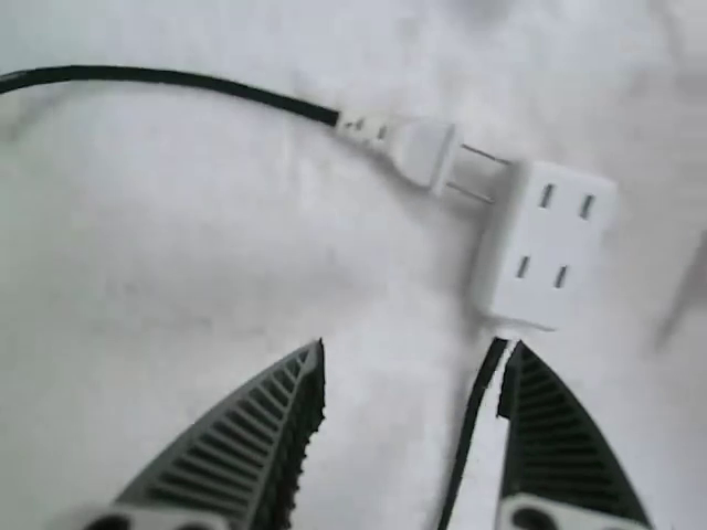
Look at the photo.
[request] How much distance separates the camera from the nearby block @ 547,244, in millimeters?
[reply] 151 mm
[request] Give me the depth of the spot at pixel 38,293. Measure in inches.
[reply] 7.3 in
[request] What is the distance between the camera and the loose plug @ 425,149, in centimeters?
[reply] 15.0 cm
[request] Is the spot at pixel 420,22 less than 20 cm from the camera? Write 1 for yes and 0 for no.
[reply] 1
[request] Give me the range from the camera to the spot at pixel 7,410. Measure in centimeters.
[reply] 19.9 cm
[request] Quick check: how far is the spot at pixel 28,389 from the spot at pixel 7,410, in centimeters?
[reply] 1.5 cm
